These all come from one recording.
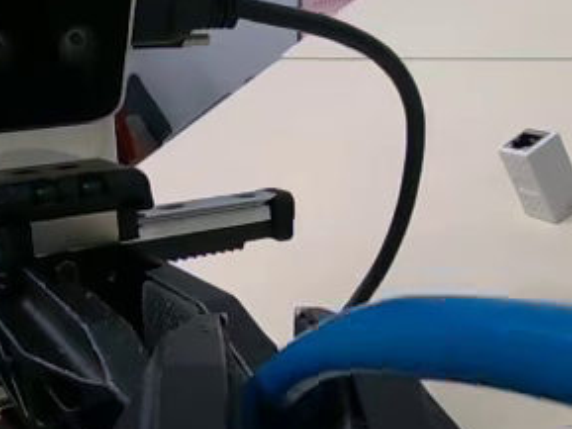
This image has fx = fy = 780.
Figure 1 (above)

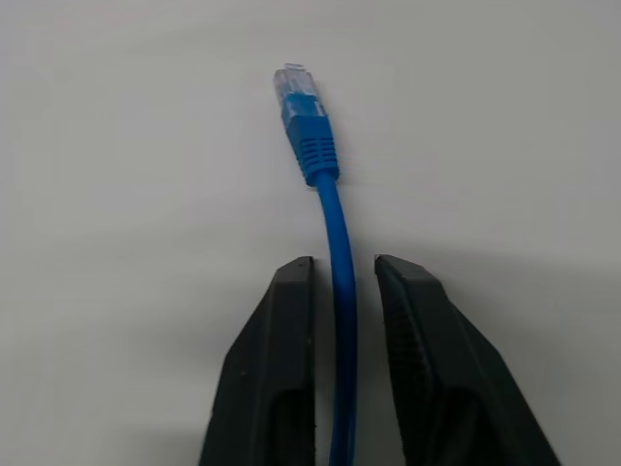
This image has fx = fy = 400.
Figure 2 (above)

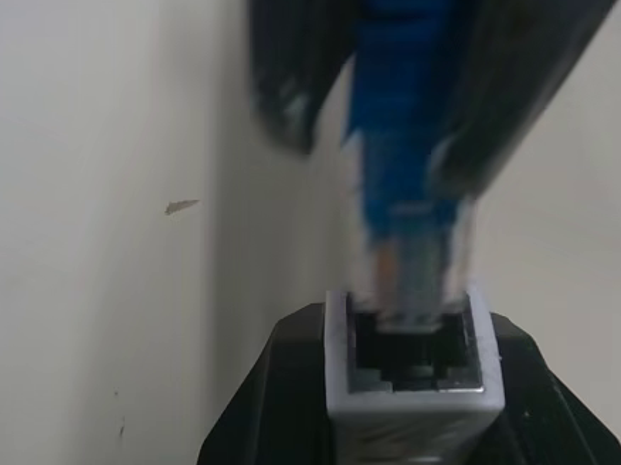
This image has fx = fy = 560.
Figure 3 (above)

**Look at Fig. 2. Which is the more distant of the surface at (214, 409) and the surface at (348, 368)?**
surface at (348, 368)

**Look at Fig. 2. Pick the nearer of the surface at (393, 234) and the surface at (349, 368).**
surface at (349, 368)

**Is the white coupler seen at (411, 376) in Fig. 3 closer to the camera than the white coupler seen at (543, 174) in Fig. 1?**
Yes

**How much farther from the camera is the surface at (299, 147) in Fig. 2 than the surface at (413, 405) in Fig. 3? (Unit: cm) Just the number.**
4.7

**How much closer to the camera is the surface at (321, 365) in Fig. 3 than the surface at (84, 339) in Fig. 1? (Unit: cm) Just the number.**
5.2

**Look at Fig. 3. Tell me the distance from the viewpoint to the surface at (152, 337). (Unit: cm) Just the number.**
10.3

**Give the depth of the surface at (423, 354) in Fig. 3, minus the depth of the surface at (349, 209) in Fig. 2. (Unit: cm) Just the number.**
-4.8

